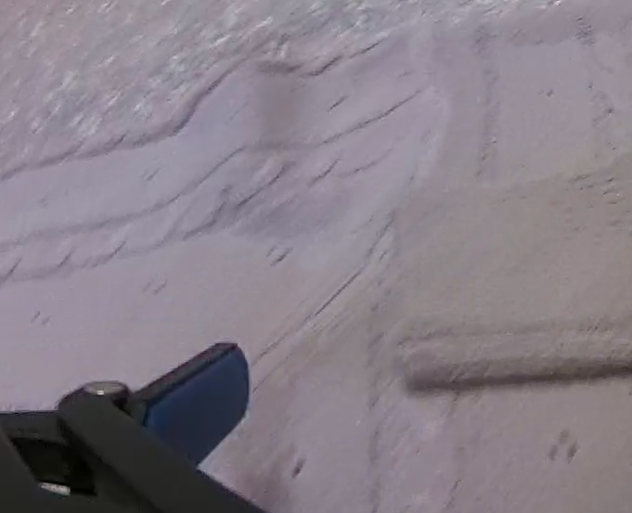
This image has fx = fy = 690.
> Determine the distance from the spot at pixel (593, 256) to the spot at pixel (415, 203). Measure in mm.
76
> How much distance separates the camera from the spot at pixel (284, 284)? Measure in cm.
27.1
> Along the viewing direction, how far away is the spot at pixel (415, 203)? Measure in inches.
11.1
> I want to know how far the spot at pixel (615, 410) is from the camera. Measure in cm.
20.5
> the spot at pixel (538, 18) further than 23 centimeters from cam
Yes
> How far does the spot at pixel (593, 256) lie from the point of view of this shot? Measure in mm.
244
